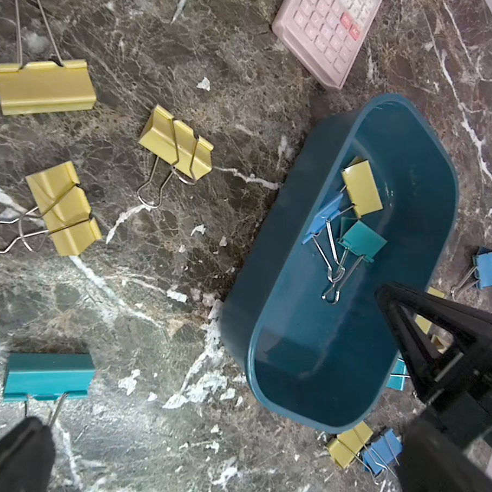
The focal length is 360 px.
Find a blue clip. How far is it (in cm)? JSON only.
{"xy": [45, 377], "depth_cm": 22.8}
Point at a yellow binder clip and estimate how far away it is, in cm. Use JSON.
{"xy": [41, 86], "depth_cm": 20.9}
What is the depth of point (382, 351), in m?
0.332
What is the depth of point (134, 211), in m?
0.257
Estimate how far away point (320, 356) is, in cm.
36.3
